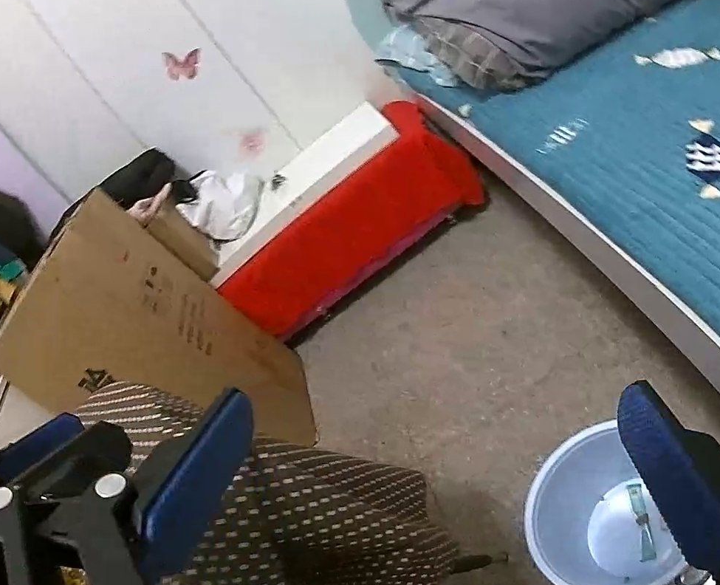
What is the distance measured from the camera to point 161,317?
3.191 feet

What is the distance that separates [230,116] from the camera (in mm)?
1356

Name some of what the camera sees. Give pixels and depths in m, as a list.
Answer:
- bowl [558, 512]: 0.572 m

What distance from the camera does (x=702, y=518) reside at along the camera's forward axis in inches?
2.31

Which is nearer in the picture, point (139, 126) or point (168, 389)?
point (168, 389)

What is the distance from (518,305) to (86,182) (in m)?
1.433

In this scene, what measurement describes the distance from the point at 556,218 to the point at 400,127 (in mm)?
631

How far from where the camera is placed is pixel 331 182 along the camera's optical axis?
1.230 meters

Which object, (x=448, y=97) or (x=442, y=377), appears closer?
(x=448, y=97)

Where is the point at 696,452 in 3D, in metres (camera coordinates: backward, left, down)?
(-0.069, -0.066, 0.034)

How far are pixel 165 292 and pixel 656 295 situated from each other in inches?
39.74

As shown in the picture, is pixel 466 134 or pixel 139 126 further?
pixel 139 126

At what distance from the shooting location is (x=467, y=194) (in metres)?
1.280

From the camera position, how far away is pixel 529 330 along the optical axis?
3.287ft

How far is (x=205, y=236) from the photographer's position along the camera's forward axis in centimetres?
133.5

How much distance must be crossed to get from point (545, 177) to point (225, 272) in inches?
37.44

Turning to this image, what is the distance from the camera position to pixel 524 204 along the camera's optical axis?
1.246 metres

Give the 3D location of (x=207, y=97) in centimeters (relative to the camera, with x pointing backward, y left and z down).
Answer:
(-129.9, 50.7, -60.2)
